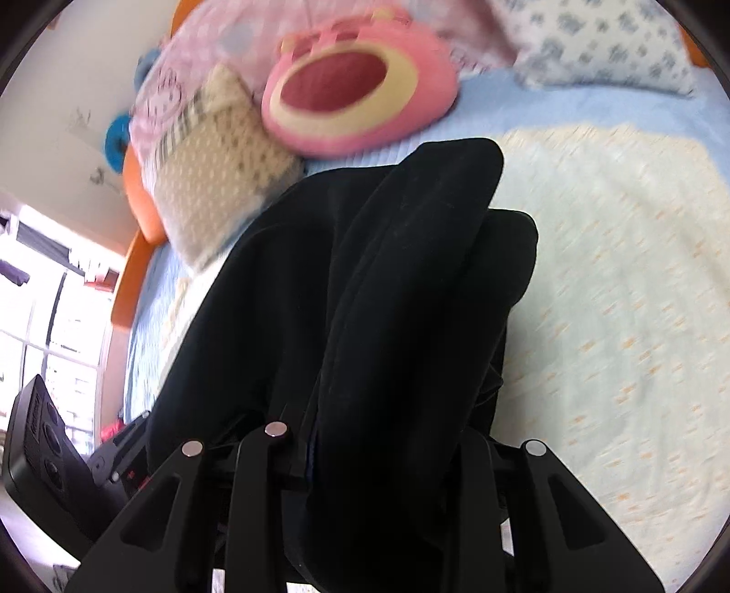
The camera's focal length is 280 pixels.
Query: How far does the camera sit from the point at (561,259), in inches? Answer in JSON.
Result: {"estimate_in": 7.8}
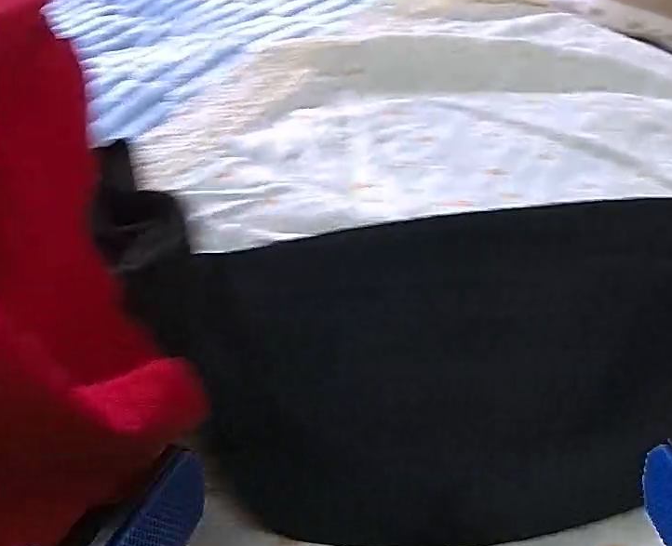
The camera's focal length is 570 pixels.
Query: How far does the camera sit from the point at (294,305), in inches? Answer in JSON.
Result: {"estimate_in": 9.1}
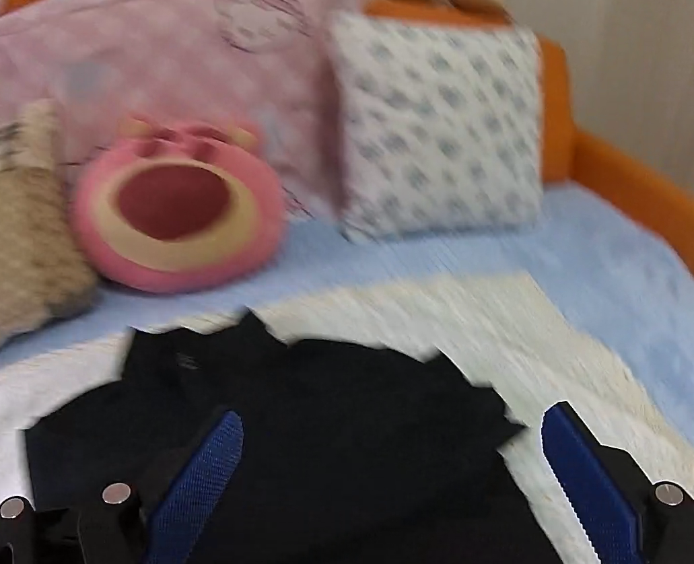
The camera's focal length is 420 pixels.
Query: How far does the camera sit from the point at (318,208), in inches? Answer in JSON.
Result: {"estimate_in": 30.7}
